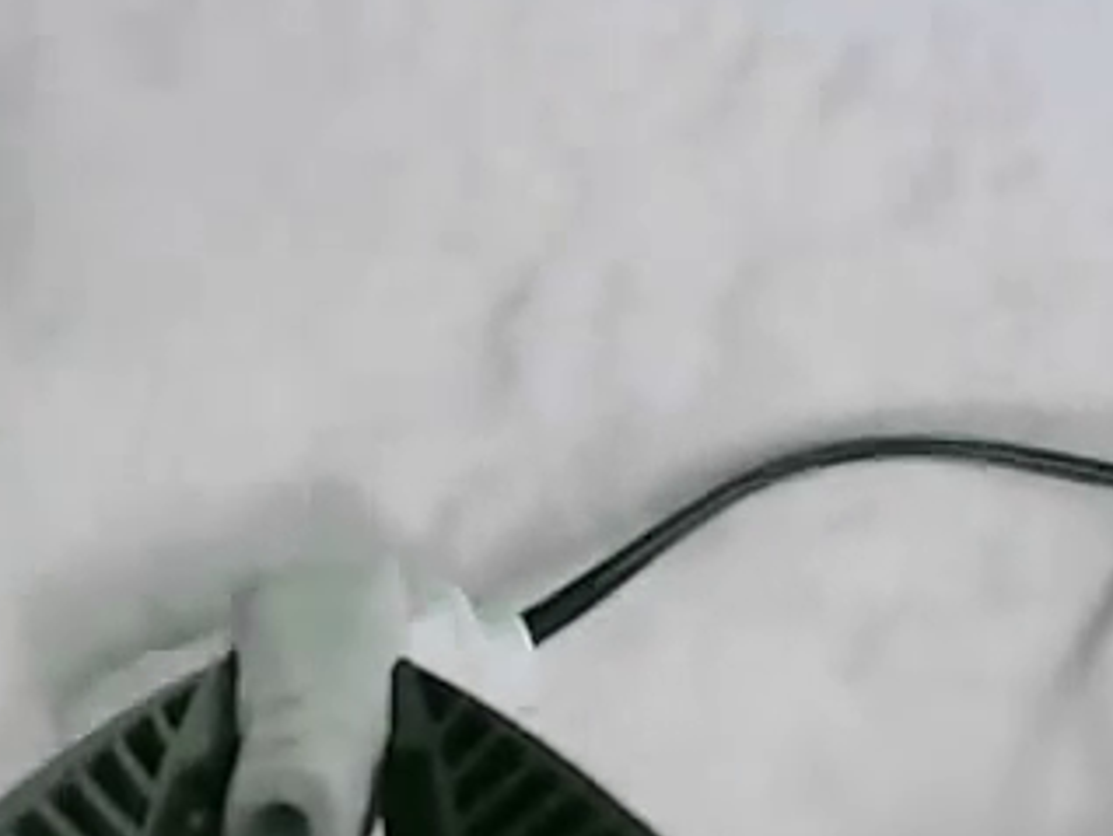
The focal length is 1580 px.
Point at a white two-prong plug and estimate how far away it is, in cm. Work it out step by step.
Location: (313, 655)
Endpoints: (239, 725), (386, 731)
Size in pixels = √((386 - 239)² + (731 - 725)²) = 147 px
Real size ≈ 1.2 cm
Distance from the camera = focal length × real size / size in pixels = 1580 × 1.2 / 147 = 12.9 cm
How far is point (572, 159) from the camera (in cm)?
21.1
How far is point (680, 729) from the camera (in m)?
0.220
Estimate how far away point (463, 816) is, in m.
0.113
